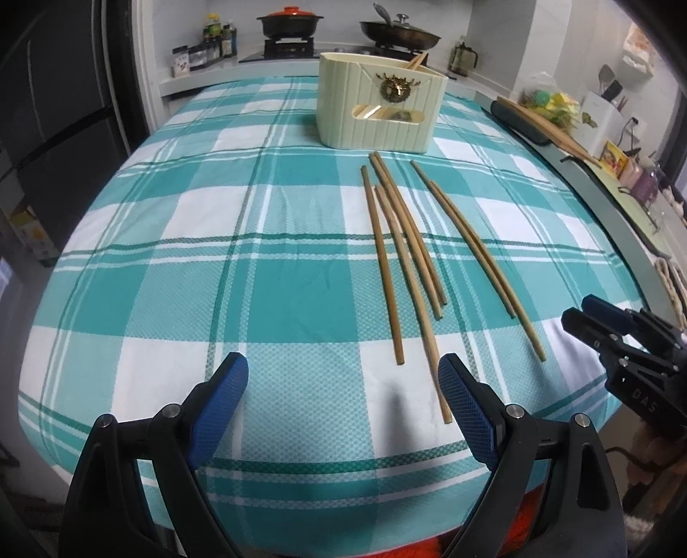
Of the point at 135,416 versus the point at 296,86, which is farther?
the point at 296,86

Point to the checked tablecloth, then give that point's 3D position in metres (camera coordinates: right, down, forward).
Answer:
(180, 241), at (-0.143, -0.039, 0.204)

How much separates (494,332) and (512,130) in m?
0.698

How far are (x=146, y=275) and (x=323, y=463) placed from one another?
196 mm

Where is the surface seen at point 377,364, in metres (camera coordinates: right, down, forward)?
(0.023, 0.049, 0.158)

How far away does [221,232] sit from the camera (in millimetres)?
214

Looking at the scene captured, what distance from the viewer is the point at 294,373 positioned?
0.495ft

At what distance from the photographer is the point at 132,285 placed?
17.3 centimetres

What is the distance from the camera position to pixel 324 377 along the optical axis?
15.1 centimetres

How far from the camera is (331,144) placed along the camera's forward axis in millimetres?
314

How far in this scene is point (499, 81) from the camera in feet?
2.300

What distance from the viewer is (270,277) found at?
0.190 metres

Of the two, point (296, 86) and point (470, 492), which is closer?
point (470, 492)

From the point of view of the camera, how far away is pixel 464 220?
25.0 centimetres

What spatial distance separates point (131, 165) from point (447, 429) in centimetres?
49.7

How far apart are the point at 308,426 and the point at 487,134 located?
63.7 cm

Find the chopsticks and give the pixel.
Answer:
(404, 258)

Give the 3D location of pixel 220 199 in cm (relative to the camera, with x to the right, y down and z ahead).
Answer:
(-12.2, -8.6, 24.0)

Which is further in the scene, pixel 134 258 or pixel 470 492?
pixel 134 258
